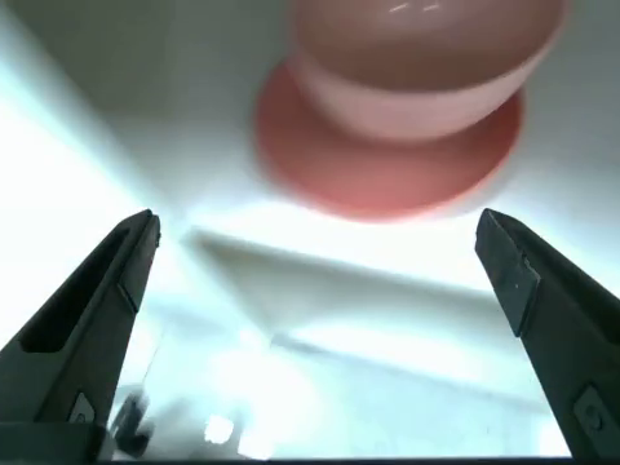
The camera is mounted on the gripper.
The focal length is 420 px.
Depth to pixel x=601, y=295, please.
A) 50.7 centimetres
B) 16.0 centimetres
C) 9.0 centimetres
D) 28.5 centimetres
C
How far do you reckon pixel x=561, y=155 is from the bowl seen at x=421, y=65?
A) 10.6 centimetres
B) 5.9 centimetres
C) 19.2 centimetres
A
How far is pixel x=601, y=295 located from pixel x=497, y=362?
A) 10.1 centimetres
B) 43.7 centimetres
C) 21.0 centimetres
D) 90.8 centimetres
B
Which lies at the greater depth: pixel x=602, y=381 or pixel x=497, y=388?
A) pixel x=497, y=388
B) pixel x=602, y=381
A
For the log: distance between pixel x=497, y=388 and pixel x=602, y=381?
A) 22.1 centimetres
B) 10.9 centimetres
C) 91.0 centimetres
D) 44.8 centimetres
D
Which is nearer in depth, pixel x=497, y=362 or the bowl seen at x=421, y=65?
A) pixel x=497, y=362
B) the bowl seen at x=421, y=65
B
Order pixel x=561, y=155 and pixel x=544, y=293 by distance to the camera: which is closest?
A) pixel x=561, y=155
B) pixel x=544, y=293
B
